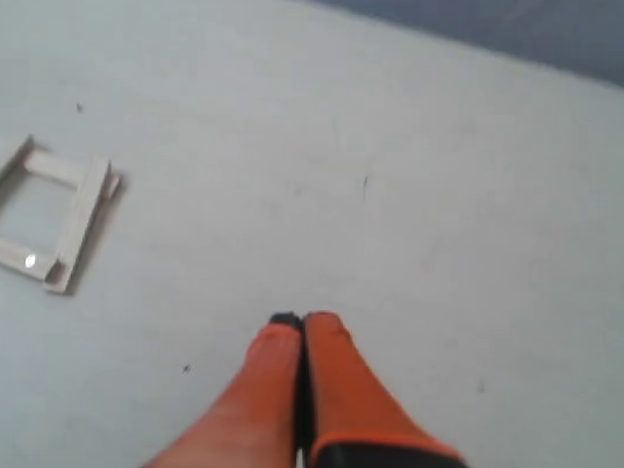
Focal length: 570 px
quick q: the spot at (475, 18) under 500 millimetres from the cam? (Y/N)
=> N.
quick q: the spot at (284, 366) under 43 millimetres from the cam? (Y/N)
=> N.
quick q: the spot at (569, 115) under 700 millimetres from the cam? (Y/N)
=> Y.
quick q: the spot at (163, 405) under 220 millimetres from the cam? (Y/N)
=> N.
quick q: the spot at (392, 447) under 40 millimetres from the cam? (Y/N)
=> N.
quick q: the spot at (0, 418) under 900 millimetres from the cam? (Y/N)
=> Y.
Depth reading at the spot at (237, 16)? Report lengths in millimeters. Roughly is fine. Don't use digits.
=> Five hundred seventy-nine millimetres.
